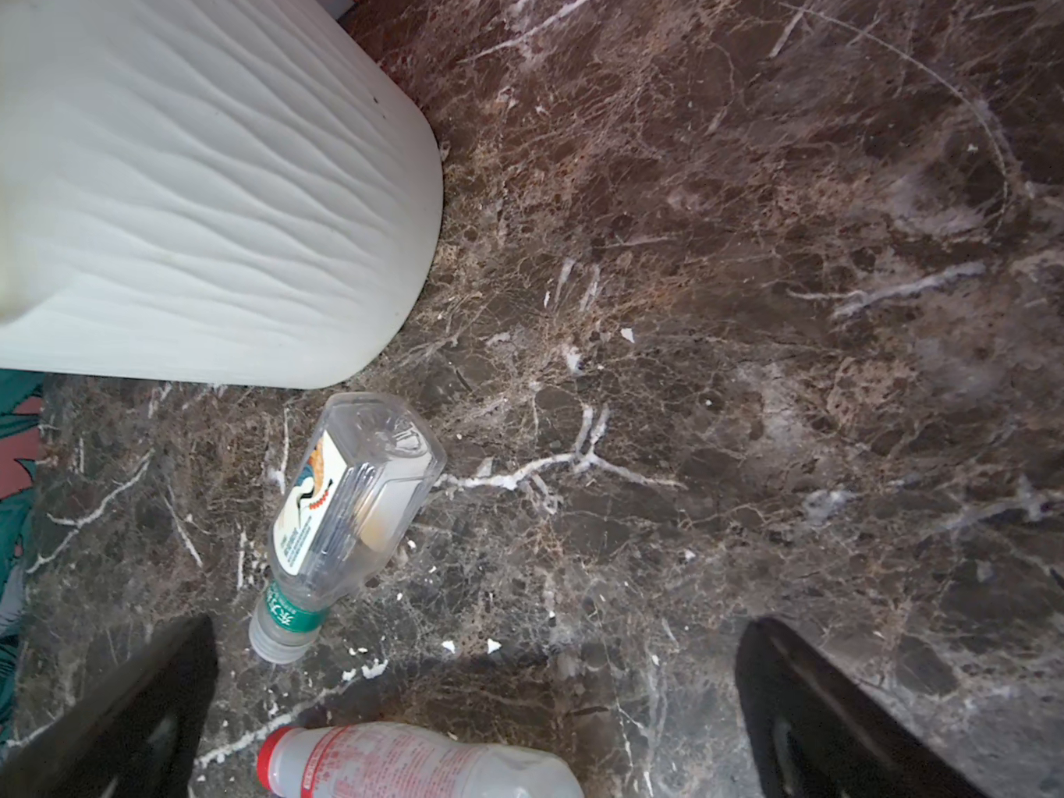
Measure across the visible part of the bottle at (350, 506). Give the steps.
Actual size ≈ 16.6 cm
Edges: (277, 663), (401, 400)
Size in the image = √((401 − 277)² + (663 − 400)²) = 291 px
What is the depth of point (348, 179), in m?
0.27
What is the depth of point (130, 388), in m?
0.54
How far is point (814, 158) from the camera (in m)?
0.23
